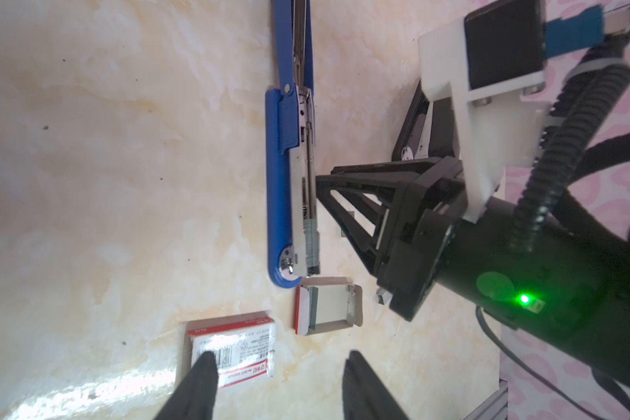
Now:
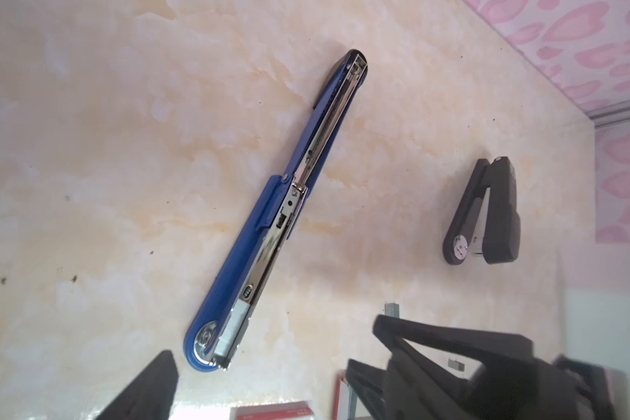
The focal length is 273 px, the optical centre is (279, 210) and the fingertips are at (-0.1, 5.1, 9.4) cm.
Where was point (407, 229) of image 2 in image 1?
[360, 137]
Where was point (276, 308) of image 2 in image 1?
[226, 211]
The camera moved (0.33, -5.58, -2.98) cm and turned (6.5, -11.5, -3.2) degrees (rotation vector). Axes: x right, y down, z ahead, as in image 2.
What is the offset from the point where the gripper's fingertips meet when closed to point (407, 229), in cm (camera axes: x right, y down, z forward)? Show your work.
Match in image 1: (360, 137)
Lens distortion: small, but non-square pixels can throw off triangulation
Depth ≈ 31.0 cm
Right of the camera ≈ 14.6 cm
Down from the camera ≈ 2.0 cm
From the fingertips = (right, down, depth) − fingertips = (14.6, 2.0, 31.0) − (-0.1, 5.1, 9.4) = (14.7, -3.1, 21.6) cm
Is that point where the fingertips would close? no
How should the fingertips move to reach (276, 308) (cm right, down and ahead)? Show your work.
Match in image 1: (226, 211)
Lens distortion: small, but non-square pixels can throw off triangulation
Depth ≈ 23.3 cm
Right of the camera ≈ -0.3 cm
Down from the camera ≈ 7.8 cm
From the fingertips = (right, down, depth) − fingertips = (-0.3, 7.8, 23.3) − (-0.1, 5.1, 9.4) = (-0.2, 2.7, 13.9) cm
Is that point where the fingertips would close? no
